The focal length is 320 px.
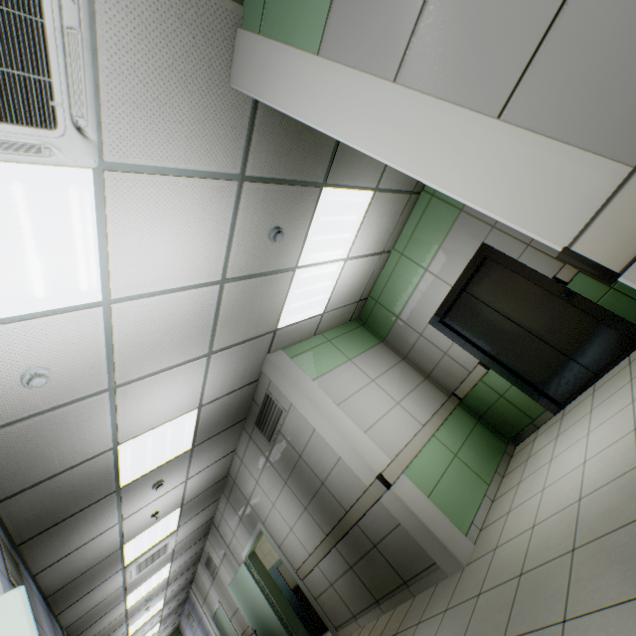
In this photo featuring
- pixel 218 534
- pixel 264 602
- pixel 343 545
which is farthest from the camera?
pixel 218 534

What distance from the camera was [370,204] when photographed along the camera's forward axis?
13.4 ft

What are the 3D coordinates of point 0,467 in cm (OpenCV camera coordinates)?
(-263, 124, 263)

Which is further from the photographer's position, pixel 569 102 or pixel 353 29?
pixel 353 29

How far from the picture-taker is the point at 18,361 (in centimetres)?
221

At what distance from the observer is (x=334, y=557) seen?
15.5 feet

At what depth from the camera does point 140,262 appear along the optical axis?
7.84 feet

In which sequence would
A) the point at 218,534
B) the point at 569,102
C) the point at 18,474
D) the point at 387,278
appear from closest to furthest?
the point at 569,102
the point at 18,474
the point at 387,278
the point at 218,534

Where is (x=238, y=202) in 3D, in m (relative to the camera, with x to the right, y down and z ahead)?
(-0.67, -0.98, 2.69)

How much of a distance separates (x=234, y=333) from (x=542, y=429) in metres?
4.35

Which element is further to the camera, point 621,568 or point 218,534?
point 218,534

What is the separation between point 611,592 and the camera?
61.7 inches

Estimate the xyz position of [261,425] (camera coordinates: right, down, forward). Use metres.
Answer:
(-0.92, 1.77, 5.21)

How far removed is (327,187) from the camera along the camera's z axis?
131 inches

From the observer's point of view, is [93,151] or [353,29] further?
[93,151]

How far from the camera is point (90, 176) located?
1850mm

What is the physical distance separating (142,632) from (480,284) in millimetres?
14102

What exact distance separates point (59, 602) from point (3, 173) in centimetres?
646

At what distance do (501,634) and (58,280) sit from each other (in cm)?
363

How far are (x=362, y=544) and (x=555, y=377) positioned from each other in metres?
3.46

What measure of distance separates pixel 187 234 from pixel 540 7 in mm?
2324

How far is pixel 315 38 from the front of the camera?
1611 millimetres

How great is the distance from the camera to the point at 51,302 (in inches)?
83.5
